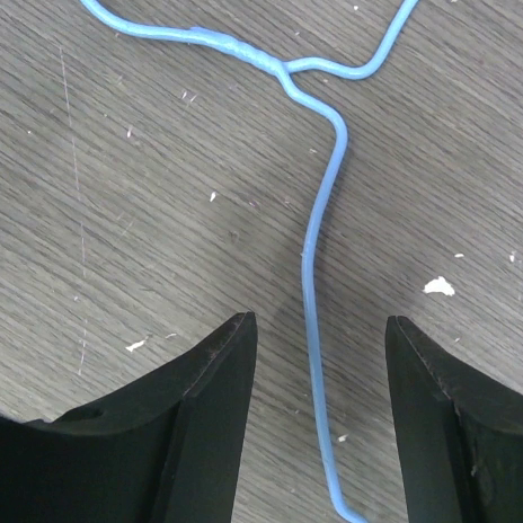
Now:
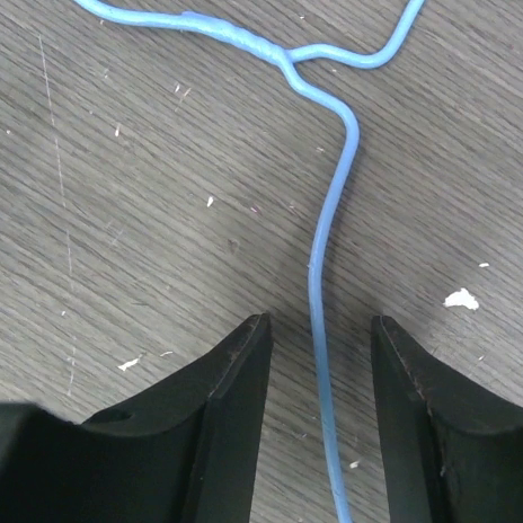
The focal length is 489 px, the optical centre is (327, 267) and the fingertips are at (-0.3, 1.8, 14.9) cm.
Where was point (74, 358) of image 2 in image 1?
[85, 340]
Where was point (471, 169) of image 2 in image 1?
[447, 170]
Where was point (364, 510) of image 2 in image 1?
[352, 481]
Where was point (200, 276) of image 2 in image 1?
[202, 265]
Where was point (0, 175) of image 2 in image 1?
[20, 171]
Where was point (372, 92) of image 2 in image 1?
[359, 101]
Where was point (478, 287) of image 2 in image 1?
[454, 276]
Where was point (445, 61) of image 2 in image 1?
[424, 74]
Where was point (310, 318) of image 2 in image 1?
[303, 303]
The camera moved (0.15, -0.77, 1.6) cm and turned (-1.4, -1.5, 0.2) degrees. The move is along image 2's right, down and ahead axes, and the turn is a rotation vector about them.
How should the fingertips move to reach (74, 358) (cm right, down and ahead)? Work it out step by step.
In image 1: (85, 340)
Lens distortion: small
Corrected for the turn = (85, 340) rotated by (1.4, 1.5, -0.2) degrees = (102, 328)
Disparity in y = 328 - 358 = -30 px
Pixels from centre = 328 - 267 = 61 px
Depth = (focal length * move down - pixels from centre * move ahead) / disparity = (489 * (-0.77) - 61 * 1.6) / (-30) = (-376.53 - 97.6) / (-30) = -474.13 / (-30) = 15.8 cm
Right of the camera = (x - centre x) * depth / focal length = (74 - 327) * 15.8 / 489 = -8.2 cm
Down from the camera = (y - centre y) * depth / focal length = (358 - 267) * 15.8 / 489 = 2.9 cm
Offset = (right, down, depth) - fingertips = (-8.2, 2.9, 15.8) - (-0.3, 1.8, 14.9) = (-7.9, 1.1, 0.9) cm
Between the fingers? no
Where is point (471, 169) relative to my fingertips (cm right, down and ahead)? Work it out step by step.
In image 1: (447, 170)
Lens distortion: small
Corrected for the turn = (447, 170) rotated by (1.4, 1.5, -0.2) degrees = (461, 156)
Disparity in y = 156 - 169 = -13 px
Pixels from centre = 156 - 267 = -111 px
Depth = (focal length * move down - pixels from centre * move ahead) / disparity = (489 * (-0.77) - (-111) * 1.6) / (-13) = (-376.53 - (-177.6)) / (-13) = -198.93 / (-13) = 15.3 cm
Right of the camera = (x - centre x) * depth / focal length = (471 - 327) * 15.3 / 489 = 4.5 cm
Down from the camera = (y - centre y) * depth / focal length = (169 - 267) * 15.3 / 489 = -3.1 cm
Offset = (right, down, depth) - fingertips = (4.5, -3.1, 15.3) - (-0.3, 1.8, 14.9) = (4.8, -4.9, 0.4) cm
Between the fingers? no
